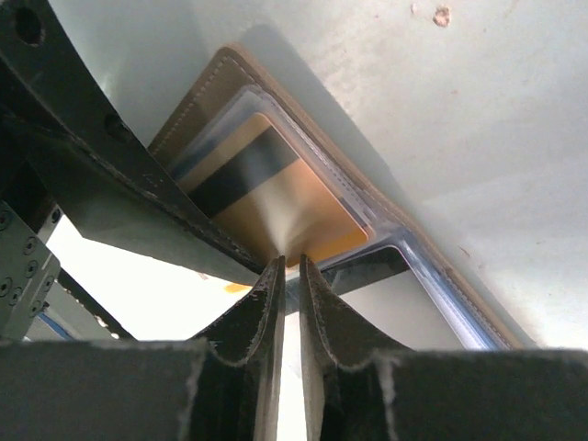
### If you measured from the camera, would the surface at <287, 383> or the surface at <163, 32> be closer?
Of the surface at <163, 32> and the surface at <287, 383>, the one nearer the lens is the surface at <163, 32>.

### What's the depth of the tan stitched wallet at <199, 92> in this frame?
Looking through the camera, the tan stitched wallet at <199, 92> is about 12.1 centimetres away.

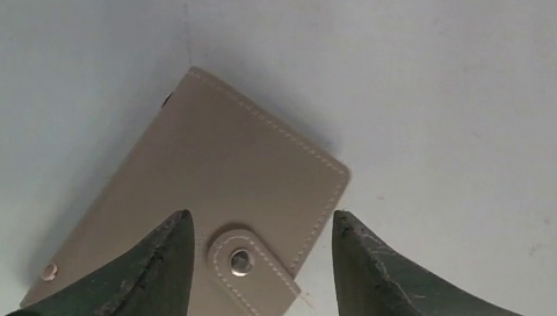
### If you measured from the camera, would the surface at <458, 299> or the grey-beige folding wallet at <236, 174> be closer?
Of the grey-beige folding wallet at <236, 174> and the surface at <458, 299>, the one nearer the lens is the surface at <458, 299>.

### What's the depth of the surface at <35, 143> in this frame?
Looking through the camera, the surface at <35, 143> is about 17.7 centimetres away.

